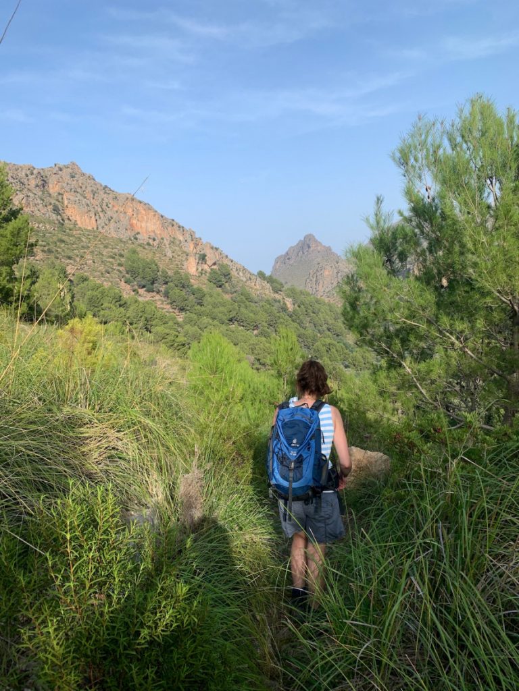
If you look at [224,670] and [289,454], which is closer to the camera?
[224,670]

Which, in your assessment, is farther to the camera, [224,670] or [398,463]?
[398,463]

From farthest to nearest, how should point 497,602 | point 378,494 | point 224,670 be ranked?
1. point 378,494
2. point 497,602
3. point 224,670

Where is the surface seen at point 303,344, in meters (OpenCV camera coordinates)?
(4.18, -0.10, 46.25)

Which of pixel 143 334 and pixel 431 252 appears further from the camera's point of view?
pixel 431 252

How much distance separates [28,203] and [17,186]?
901cm

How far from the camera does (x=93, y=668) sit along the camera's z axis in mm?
1269

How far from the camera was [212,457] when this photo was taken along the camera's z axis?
386 centimetres

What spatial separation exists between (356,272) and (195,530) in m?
5.36

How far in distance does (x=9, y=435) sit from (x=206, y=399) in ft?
8.88

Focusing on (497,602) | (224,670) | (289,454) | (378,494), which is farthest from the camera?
(378,494)

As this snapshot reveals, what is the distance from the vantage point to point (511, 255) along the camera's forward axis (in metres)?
5.38

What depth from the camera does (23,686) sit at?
4.39 feet

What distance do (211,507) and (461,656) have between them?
1.85 meters

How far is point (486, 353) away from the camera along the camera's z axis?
6.11 metres

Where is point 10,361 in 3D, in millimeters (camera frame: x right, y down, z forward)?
(-1494, 95, 2893)

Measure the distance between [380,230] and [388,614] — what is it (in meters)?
6.91

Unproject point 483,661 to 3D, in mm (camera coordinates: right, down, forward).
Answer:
(748, 1056, 1609)

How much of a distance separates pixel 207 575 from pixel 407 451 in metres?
1.30

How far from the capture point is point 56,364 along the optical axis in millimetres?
3453

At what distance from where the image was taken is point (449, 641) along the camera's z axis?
5.25 feet

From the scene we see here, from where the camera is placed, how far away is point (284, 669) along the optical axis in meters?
1.95

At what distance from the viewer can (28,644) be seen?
1197 mm
